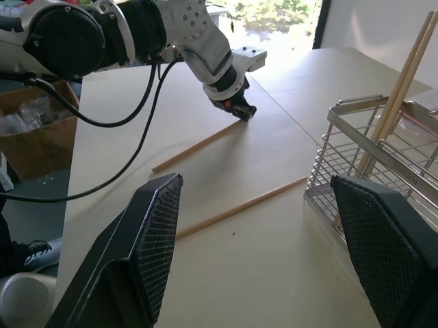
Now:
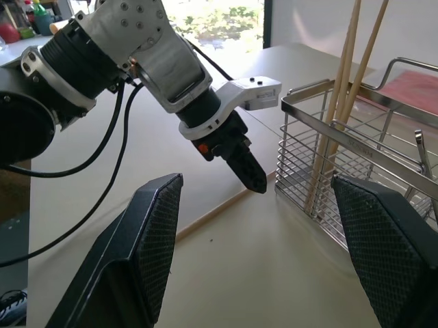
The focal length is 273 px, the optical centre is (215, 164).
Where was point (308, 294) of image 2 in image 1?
[321, 305]
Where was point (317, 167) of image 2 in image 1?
hidden
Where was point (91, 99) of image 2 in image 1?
moved
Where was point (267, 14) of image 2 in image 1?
[323, 14]
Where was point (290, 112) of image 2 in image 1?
[335, 123]
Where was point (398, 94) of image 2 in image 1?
out of view
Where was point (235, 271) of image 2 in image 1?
[252, 268]
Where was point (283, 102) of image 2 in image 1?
[331, 111]
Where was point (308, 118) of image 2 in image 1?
[352, 132]
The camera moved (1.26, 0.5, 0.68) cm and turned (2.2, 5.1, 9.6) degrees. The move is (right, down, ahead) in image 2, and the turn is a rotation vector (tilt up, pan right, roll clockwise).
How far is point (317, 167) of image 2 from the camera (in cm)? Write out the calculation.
In image 1: hidden, so can't triangulate
Depth by eye: about 28.0 cm
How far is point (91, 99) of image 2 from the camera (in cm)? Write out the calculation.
In image 1: it moved, so can't triangulate
Depth by eye: about 24.4 cm
